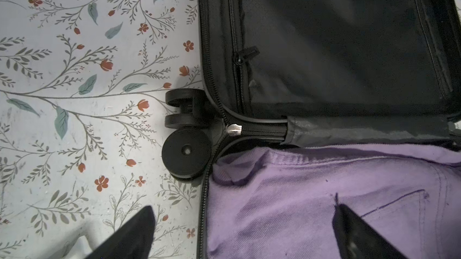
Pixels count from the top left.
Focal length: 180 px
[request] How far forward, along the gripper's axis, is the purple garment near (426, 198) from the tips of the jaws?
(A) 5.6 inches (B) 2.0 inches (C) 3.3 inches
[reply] C
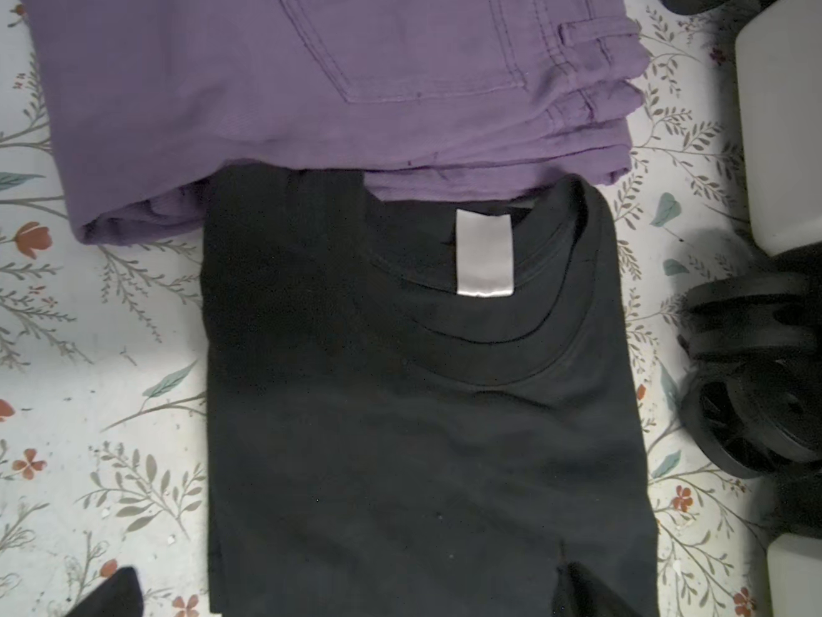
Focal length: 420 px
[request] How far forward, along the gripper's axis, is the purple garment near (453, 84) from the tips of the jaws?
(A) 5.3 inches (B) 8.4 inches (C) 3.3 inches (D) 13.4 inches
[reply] B
